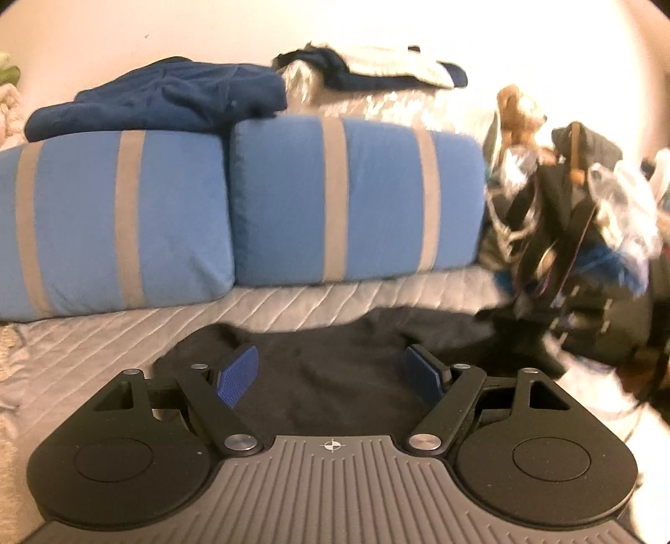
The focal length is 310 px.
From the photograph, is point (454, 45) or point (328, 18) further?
point (454, 45)

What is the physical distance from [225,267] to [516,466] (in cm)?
53.5

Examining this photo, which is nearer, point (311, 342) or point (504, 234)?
point (311, 342)

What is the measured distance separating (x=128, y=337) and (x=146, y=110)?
40.3cm

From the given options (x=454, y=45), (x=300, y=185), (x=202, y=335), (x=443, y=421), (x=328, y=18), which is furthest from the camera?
(x=454, y=45)

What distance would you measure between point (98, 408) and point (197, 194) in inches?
18.99

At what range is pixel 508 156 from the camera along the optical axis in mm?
671

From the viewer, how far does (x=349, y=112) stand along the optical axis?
2.054ft

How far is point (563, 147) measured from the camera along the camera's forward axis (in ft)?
2.875

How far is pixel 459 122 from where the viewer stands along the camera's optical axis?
71.9 centimetres

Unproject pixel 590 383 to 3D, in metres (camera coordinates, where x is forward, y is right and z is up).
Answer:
(0.415, 0.494, -0.199)

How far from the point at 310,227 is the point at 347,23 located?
640 mm

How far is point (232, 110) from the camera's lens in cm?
46.3

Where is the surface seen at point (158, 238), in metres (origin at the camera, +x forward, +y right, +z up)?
(0.453, -0.287, 0.068)

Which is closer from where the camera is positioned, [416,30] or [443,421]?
[443,421]

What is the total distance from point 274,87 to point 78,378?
1.924 ft

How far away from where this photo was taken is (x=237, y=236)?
536 mm

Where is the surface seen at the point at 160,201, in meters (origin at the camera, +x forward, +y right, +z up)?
(0.445, -0.284, 0.130)

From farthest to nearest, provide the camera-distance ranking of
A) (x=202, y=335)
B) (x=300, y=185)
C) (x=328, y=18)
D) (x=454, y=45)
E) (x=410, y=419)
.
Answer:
1. (x=454, y=45)
2. (x=328, y=18)
3. (x=300, y=185)
4. (x=202, y=335)
5. (x=410, y=419)

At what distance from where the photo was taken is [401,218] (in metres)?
0.609

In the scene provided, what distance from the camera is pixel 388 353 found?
17.37 inches

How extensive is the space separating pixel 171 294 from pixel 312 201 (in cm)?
30.3

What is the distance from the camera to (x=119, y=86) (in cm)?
47.7
